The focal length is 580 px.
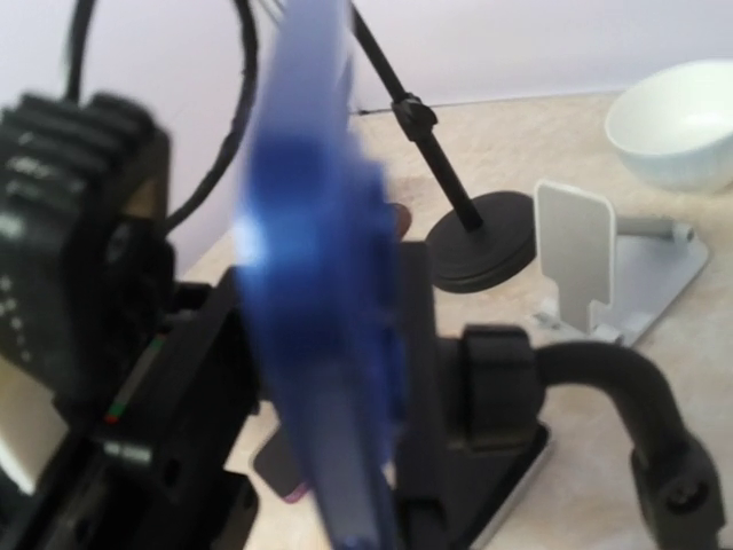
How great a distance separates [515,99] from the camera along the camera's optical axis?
0.69 m

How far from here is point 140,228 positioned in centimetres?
10.1

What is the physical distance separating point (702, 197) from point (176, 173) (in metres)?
0.71

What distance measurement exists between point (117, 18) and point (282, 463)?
678 millimetres

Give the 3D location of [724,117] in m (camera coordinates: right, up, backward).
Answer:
(0.271, 0.118, -0.385)

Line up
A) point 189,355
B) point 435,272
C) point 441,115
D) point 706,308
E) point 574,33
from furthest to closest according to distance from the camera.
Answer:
point 441,115
point 574,33
point 435,272
point 706,308
point 189,355

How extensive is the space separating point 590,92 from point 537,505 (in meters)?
0.49

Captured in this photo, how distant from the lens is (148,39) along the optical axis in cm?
79.3

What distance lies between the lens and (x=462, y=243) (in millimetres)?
475

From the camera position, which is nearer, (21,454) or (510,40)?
(21,454)

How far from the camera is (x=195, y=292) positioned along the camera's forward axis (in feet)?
0.55

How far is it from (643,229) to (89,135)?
1.114ft

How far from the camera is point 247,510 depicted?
0.17 m

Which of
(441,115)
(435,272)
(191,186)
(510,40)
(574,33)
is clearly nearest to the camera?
(435,272)

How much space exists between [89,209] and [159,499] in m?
0.08

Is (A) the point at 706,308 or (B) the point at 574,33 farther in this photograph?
(B) the point at 574,33

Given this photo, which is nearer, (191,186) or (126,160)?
(126,160)

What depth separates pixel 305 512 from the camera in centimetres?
38.1

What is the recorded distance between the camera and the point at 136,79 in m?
0.79

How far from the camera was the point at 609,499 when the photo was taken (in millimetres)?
276

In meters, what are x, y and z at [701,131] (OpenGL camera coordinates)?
(0.259, 0.110, -0.400)

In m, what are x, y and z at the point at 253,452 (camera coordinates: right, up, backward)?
(-0.087, -0.142, -0.457)
